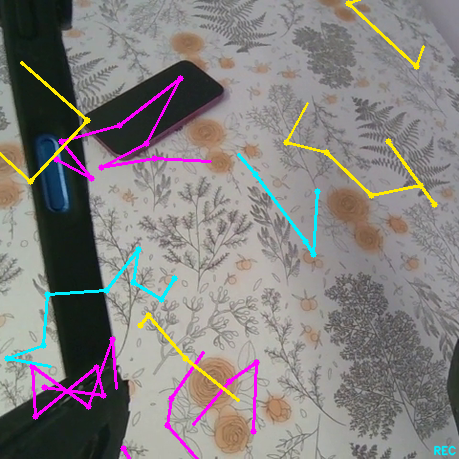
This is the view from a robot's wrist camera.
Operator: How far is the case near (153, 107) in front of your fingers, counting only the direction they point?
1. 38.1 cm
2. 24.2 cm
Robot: 1
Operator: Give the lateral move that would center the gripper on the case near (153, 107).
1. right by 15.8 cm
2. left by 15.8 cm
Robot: 2
